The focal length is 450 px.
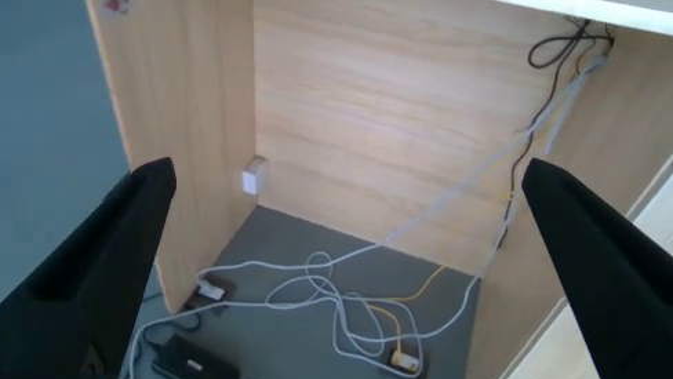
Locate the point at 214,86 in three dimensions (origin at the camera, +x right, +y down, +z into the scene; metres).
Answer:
(-0.272, -0.230, 0.994)

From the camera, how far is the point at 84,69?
197.0 centimetres

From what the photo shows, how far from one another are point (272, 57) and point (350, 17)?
234 millimetres

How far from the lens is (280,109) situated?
121.6 centimetres

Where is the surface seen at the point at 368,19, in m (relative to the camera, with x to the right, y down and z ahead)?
(0.072, -0.376, 1.002)

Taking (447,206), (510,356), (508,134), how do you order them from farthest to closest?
1. (447,206)
2. (508,134)
3. (510,356)

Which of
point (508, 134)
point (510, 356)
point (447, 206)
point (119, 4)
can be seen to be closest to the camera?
point (119, 4)

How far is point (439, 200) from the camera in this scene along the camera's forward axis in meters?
1.240

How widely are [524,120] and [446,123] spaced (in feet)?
0.568

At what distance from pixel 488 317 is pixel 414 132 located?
1.604 feet

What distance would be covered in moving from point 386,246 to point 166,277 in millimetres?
659

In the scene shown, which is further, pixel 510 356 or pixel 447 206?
pixel 447 206

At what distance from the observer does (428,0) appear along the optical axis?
0.942 meters

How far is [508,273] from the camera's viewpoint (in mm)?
1059

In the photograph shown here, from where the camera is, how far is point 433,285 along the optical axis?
1.317 metres

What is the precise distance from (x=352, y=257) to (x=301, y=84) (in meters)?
0.539

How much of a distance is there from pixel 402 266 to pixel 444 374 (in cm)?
32.4

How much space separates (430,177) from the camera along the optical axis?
120.1 centimetres

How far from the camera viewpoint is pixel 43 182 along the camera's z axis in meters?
1.517

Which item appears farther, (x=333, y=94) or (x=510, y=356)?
(x=333, y=94)

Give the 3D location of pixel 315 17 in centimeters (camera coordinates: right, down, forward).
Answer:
(-4.9, -39.5, 103.3)

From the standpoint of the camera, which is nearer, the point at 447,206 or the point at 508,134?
the point at 508,134

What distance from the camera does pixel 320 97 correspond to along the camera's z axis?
3.792 ft
